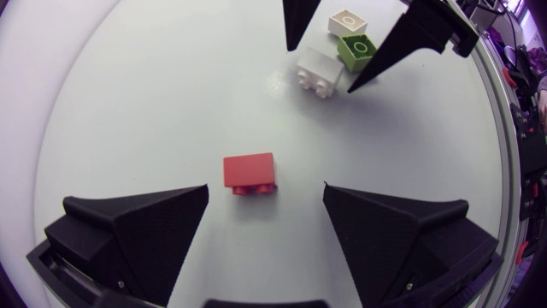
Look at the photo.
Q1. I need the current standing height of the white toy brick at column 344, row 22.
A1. 22 mm

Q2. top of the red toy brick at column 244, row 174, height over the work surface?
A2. 30 mm

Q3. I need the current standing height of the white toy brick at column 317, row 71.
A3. 33 mm

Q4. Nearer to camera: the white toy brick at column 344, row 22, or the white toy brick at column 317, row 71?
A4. the white toy brick at column 317, row 71

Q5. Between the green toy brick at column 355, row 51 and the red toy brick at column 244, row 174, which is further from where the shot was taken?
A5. the green toy brick

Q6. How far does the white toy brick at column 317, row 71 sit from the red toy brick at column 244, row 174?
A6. 88 mm

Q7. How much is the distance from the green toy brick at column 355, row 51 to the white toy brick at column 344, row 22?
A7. 43 mm

